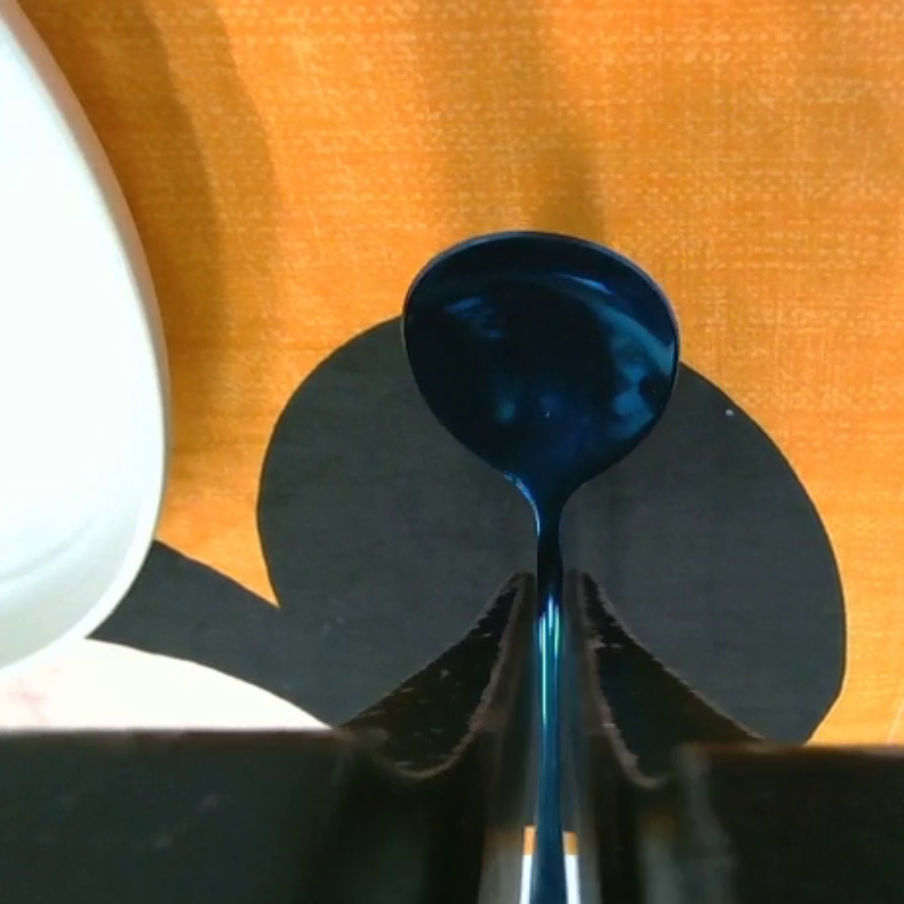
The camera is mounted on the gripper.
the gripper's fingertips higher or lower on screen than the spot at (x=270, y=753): higher
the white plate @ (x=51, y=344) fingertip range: 105 millimetres
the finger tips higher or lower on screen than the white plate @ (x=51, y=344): lower
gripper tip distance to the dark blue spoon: 48 millimetres
